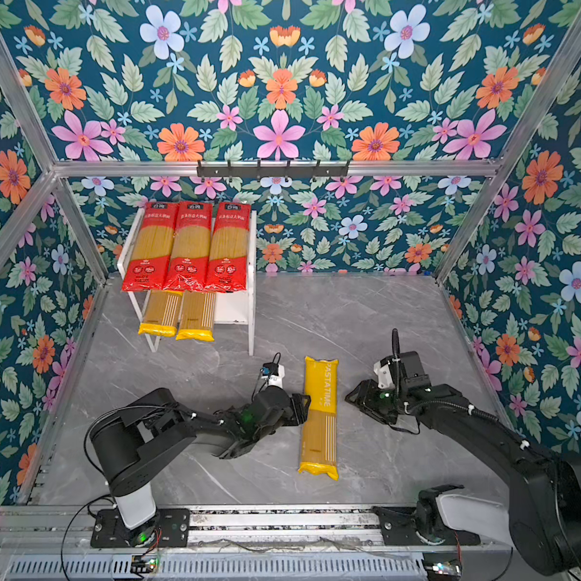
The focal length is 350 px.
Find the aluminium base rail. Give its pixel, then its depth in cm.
(23, 544), 74.7 cm
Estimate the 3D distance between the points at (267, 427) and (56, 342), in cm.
67.6
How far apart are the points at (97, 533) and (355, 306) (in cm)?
91.0
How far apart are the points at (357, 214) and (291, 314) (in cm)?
36.8
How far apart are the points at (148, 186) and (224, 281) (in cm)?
46.3
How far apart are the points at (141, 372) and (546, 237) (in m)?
1.07
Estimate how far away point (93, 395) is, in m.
0.96
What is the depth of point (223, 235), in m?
0.82
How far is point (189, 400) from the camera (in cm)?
94.9
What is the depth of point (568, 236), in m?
0.77
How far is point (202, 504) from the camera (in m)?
0.79
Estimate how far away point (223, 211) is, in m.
0.87
